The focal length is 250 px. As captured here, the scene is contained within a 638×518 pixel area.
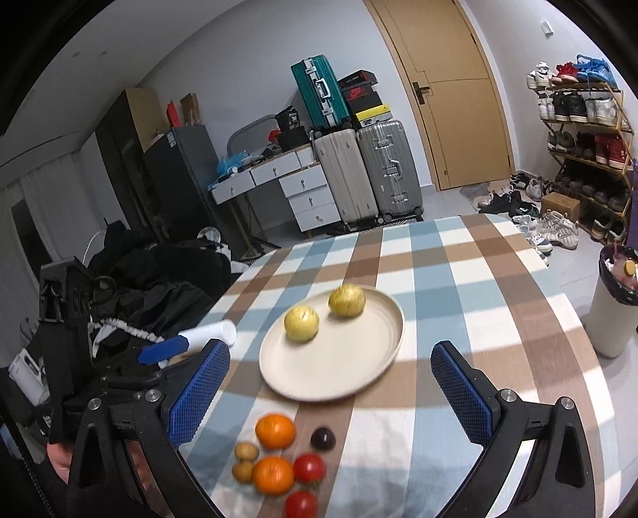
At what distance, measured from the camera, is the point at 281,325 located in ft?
1.212

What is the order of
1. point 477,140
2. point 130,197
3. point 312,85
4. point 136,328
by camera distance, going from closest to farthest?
1. point 136,328
2. point 312,85
3. point 477,140
4. point 130,197

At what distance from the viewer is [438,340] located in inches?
10.58

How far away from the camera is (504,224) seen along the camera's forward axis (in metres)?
0.425

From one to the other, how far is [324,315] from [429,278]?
0.585 ft

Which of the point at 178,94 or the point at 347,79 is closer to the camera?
the point at 347,79

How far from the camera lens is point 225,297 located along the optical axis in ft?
1.900

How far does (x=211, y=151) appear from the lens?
2.008 metres

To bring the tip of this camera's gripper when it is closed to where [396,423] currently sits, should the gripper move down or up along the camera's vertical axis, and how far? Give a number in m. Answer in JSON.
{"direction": "down", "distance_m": 0.107}

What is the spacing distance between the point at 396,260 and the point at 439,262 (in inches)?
3.31

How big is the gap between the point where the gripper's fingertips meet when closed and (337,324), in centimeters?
22.7

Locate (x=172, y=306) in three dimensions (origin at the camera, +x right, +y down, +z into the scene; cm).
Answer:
(-50.3, 9.7, 65.3)

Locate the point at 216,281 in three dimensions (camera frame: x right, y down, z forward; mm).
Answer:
(-417, 20, 822)

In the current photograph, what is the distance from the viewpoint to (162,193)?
1858mm

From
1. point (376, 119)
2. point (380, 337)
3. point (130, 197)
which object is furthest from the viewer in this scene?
point (130, 197)

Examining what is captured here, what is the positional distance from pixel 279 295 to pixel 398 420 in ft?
1.169

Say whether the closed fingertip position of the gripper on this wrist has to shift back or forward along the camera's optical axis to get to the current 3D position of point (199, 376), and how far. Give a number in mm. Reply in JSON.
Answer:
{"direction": "back", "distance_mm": 52}

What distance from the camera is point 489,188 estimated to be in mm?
1775

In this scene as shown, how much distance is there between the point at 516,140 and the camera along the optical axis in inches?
62.41

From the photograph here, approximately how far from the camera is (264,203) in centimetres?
227.3

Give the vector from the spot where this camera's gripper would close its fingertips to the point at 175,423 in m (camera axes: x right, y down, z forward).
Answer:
(-0.051, 0.011, -0.073)

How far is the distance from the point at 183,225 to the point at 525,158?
3354 millimetres

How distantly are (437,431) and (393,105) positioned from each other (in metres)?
2.277

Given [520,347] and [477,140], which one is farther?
[477,140]

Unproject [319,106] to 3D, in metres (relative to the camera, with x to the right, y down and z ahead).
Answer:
(-0.085, -1.213, 1.448)

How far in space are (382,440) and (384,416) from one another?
0.027 meters

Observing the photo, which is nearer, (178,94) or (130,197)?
(178,94)
